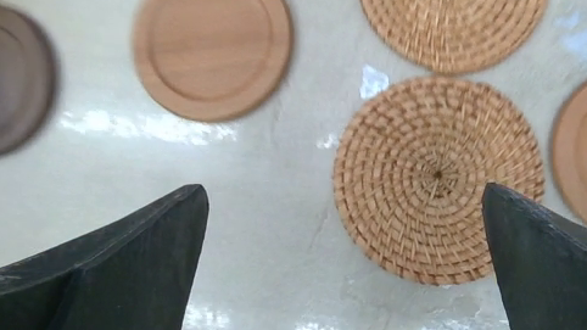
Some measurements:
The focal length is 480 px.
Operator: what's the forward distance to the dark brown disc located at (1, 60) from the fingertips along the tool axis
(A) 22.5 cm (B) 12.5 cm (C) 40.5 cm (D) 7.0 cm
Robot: (B)
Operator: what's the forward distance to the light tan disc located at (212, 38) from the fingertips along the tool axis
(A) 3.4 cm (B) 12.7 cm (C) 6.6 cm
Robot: (B)
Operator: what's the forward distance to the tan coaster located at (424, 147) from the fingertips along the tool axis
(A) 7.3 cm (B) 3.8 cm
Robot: (A)
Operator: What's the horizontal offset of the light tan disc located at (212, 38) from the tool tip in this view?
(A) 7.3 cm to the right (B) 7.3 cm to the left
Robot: (B)
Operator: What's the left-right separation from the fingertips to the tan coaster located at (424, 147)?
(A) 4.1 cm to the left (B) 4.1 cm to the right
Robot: (B)
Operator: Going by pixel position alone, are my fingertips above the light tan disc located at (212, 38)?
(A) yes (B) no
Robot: (B)
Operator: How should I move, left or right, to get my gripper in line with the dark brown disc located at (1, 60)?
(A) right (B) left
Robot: (B)
